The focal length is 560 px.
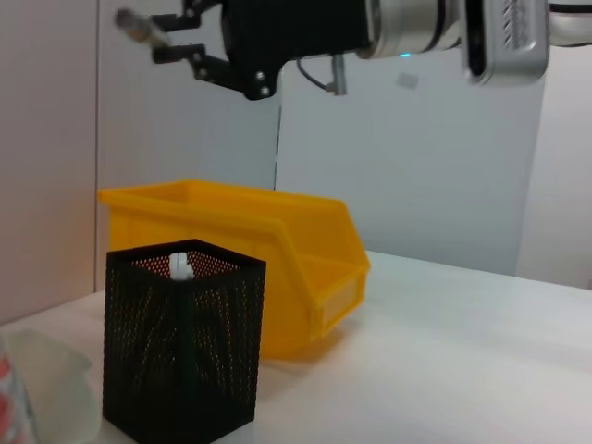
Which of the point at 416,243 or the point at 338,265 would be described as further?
the point at 416,243

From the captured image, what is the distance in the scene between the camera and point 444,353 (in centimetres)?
51.2

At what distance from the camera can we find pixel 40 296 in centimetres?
53.6

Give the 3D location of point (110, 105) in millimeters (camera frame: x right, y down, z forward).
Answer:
(-183, -122, 581)

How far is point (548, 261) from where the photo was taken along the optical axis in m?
2.625

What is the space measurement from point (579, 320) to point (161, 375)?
494 mm

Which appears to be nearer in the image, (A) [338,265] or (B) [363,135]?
(A) [338,265]

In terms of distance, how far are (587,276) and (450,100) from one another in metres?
2.094

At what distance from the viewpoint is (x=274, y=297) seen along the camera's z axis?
448 millimetres

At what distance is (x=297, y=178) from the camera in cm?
94.0

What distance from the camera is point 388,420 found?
394 mm

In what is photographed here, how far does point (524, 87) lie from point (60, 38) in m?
0.652

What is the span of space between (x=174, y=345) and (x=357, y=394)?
6.77 inches

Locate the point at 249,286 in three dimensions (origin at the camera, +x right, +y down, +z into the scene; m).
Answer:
(-0.025, 0.038, 0.346)

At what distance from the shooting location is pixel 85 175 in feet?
1.849

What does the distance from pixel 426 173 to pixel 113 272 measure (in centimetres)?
65.5

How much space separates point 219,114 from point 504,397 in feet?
1.652

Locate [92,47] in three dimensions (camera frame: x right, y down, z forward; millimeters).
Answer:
(-190, -171, 549)

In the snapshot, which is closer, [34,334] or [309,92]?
[34,334]

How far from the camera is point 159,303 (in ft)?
1.033

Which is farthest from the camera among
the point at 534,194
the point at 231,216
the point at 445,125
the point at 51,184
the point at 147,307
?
the point at 534,194

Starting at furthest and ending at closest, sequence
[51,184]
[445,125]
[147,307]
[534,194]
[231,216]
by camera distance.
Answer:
[534,194] → [445,125] → [51,184] → [231,216] → [147,307]

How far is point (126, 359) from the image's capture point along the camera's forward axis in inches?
13.53
